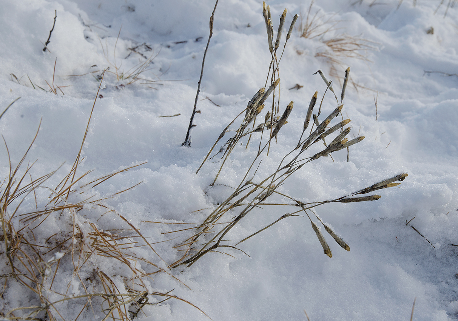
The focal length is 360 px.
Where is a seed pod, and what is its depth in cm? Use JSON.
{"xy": [384, 184], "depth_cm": 24.1}
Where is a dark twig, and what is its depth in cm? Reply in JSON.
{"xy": [50, 32], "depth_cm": 49.3}
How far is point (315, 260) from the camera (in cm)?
32.5
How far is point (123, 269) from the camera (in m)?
0.28
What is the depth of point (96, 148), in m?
0.38
